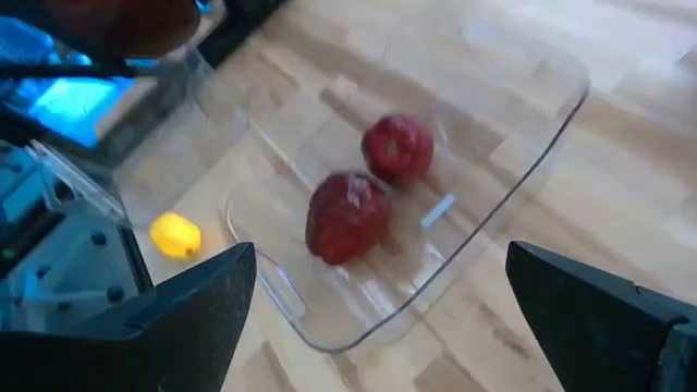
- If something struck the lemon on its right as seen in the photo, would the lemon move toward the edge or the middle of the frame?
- The edge.
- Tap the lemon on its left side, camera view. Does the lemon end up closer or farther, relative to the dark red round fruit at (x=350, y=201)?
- Closer.
